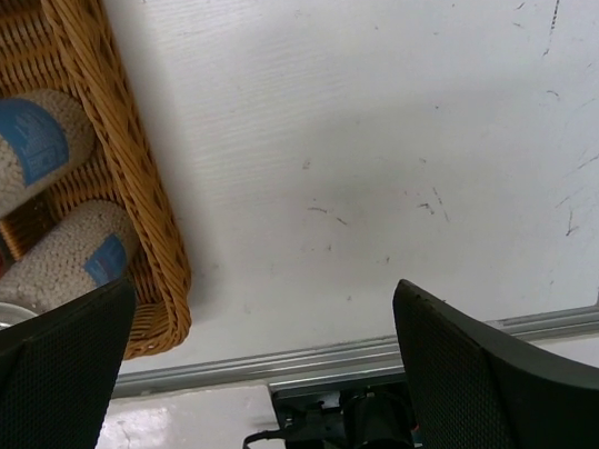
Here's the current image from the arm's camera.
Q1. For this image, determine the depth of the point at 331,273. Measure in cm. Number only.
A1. 38

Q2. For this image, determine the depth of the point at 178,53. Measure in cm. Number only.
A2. 30

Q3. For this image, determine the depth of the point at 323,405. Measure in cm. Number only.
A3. 45

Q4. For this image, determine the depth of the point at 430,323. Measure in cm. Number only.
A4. 11

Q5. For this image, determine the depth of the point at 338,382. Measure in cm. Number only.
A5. 43

